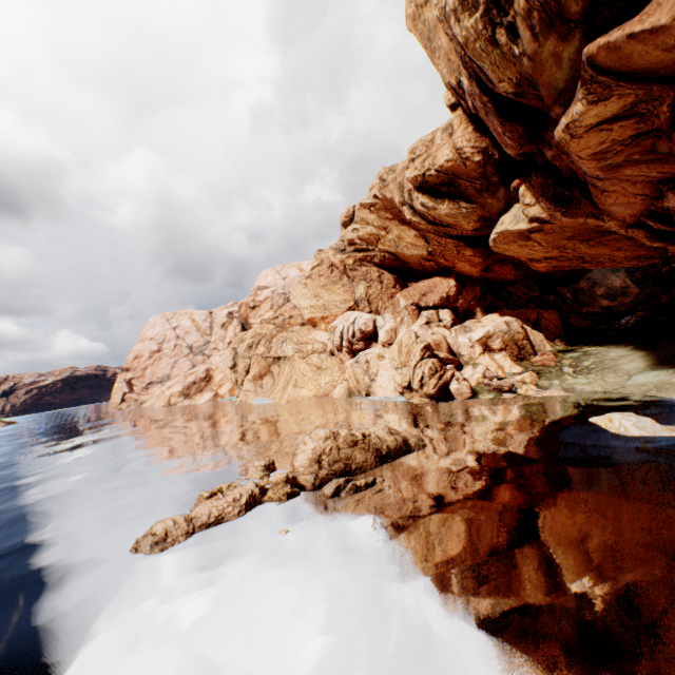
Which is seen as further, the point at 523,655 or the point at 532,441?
the point at 532,441

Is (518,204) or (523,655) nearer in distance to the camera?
(523,655)

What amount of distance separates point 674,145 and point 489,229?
2228 centimetres

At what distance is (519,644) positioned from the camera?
24.9 feet

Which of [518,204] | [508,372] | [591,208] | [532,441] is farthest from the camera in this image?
[508,372]

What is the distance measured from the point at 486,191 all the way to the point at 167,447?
4196 cm

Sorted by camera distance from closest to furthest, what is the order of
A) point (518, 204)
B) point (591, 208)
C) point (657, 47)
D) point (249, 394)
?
point (657, 47)
point (591, 208)
point (518, 204)
point (249, 394)

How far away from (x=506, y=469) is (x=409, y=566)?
345 inches

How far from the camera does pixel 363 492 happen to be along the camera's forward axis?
1681 cm

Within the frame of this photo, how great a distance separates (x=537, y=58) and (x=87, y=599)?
102 ft

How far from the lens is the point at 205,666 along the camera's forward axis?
820cm

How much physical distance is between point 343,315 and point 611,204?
4074 centimetres

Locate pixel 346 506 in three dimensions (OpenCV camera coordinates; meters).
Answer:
(0.41, 7.75, 15.45)

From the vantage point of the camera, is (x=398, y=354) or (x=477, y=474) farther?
(x=398, y=354)

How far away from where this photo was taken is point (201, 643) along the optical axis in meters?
8.88

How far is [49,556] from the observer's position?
14.8 metres

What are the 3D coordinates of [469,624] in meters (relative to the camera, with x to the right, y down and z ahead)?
(3.25, 7.06, 8.29)

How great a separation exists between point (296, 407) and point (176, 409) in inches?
1317

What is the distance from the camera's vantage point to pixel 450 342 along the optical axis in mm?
44469

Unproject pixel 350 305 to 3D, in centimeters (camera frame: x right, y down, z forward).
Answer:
(246, -601, 6306)

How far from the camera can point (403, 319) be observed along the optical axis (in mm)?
47969

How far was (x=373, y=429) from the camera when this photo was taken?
2325 cm

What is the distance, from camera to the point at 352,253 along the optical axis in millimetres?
59375
